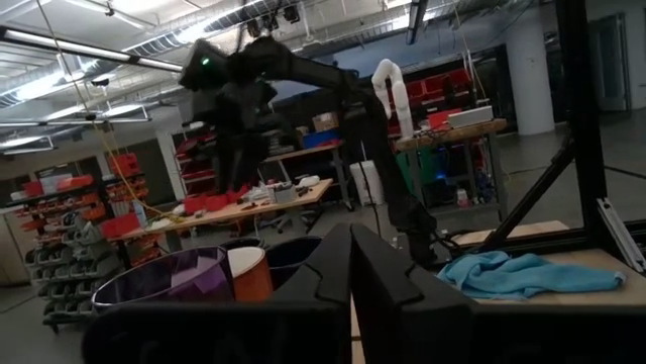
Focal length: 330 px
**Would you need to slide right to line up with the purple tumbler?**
nope

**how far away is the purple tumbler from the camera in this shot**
It's roughly 213 millimeters from the lens.

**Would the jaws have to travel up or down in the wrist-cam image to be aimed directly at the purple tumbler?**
The answer is down.

